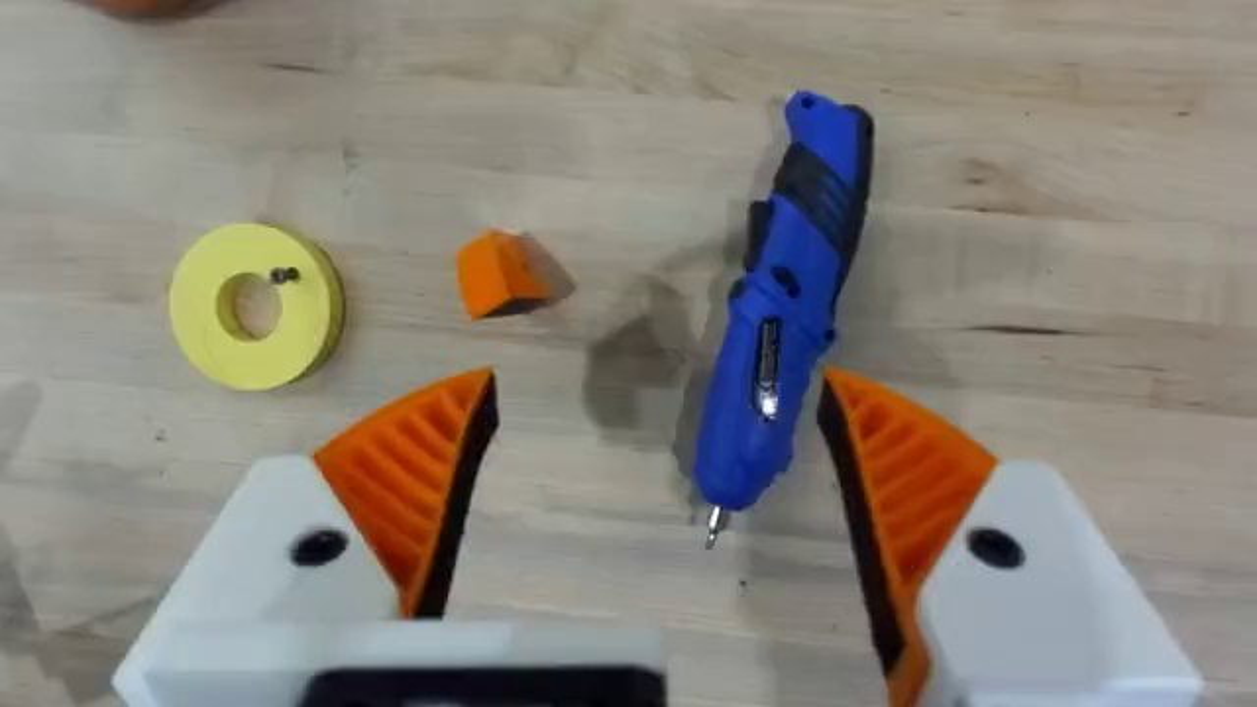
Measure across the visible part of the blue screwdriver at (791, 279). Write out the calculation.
Actual size ≈ 20.1 cm
Edge pixels: (738, 509), (832, 102)
Size in pixels = √((832 - 738)² + (509 - 102)²) = 418 px
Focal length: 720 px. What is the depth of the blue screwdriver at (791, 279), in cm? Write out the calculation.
Depth = focal length · actual size / size in pixels = 720 · 20.1 / 418 = 34.6 cm
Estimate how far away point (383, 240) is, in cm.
39.3
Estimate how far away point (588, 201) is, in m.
0.39
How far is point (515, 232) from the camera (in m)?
0.39
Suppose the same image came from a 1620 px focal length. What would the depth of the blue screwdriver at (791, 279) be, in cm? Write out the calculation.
Depth = focal length · actual size / size in pixels = 1620 · 20.1 / 418 = 77.9 cm
